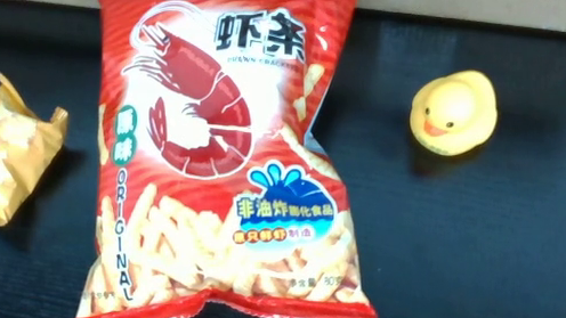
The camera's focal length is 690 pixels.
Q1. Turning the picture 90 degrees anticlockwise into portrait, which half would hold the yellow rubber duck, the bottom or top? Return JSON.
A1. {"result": "top"}

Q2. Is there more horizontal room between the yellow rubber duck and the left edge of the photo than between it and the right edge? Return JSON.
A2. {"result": "yes"}

